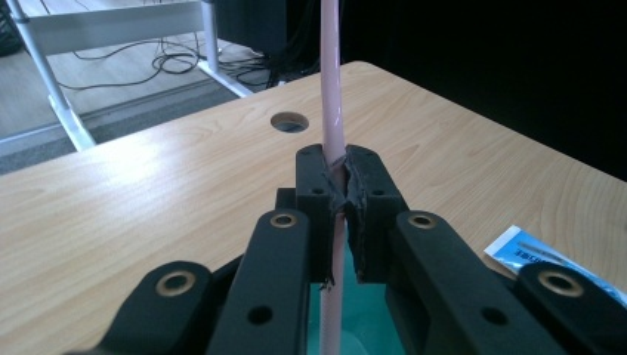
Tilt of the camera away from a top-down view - 48°
